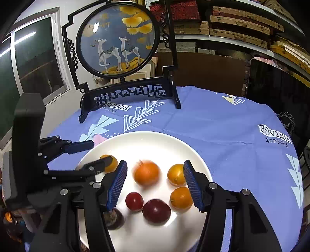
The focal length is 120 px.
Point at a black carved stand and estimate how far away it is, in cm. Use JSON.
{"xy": [118, 39], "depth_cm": 29.3}
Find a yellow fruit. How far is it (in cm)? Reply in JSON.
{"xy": [176, 174], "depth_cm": 17.0}
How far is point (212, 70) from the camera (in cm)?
83.9
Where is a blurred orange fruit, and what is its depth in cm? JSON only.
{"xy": [146, 173], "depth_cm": 16.9}
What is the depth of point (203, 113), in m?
0.354
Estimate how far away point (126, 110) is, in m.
0.414
